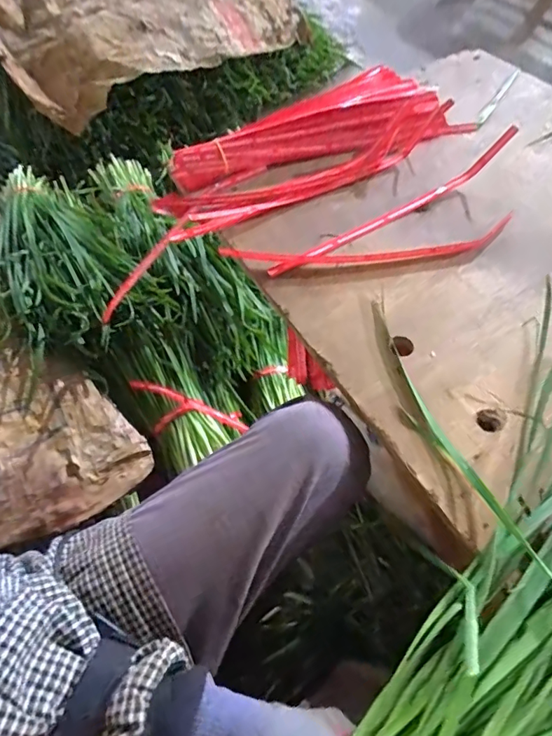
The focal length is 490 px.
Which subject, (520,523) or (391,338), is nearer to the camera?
(520,523)

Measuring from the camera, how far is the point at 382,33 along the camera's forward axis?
4.844 feet

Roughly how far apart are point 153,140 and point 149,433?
72.4 cm

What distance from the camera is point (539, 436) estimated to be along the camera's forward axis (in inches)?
15.44

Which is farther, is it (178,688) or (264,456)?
(264,456)

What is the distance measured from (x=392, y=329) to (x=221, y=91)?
902mm

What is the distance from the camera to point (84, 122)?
100.7cm

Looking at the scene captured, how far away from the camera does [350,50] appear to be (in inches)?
54.69

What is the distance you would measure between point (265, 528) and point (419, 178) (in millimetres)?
425

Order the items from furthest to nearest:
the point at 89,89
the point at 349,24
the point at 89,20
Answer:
the point at 349,24
the point at 89,20
the point at 89,89

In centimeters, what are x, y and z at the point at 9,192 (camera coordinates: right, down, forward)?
(-50.6, -33.3, 92.5)

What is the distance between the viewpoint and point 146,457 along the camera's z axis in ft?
2.220

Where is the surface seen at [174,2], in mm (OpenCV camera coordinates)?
(-229, -825, 1101)

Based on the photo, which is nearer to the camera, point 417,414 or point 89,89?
point 417,414

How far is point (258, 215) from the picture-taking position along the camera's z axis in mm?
536

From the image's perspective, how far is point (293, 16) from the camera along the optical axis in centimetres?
117.9

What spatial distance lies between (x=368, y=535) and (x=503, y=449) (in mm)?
388

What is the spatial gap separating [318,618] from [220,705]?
0.434 metres

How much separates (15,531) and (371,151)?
24.14 inches

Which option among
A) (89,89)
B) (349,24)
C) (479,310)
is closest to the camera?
(479,310)

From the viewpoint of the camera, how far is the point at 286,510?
38.6 cm

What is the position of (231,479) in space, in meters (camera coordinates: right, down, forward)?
(-0.035, 0.089, 0.387)

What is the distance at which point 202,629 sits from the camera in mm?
370
